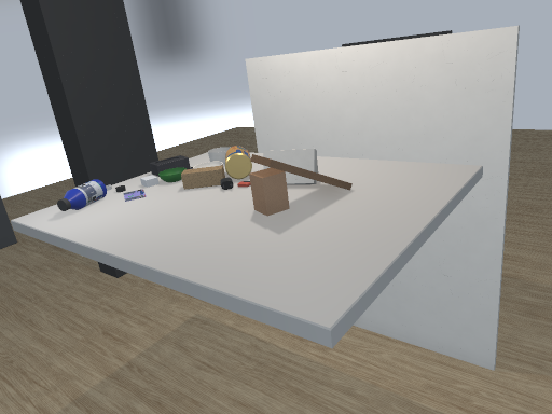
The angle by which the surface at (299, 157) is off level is 65 degrees.
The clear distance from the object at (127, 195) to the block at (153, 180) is 0.016 metres.
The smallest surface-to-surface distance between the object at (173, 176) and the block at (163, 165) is 0.044 metres.
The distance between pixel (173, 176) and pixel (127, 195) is 0.134 metres.
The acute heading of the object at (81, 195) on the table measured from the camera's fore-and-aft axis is 22 degrees.
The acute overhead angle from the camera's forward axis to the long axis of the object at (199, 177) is 88 degrees.
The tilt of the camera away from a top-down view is 70 degrees.
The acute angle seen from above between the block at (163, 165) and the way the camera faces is 56 degrees.
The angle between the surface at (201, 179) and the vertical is 0 degrees.
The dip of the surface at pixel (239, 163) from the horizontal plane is 90 degrees.
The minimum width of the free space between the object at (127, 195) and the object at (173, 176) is 0.060 metres.
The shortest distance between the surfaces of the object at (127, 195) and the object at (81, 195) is 0.043 metres.
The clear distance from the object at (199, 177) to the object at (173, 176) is 0.045 metres.
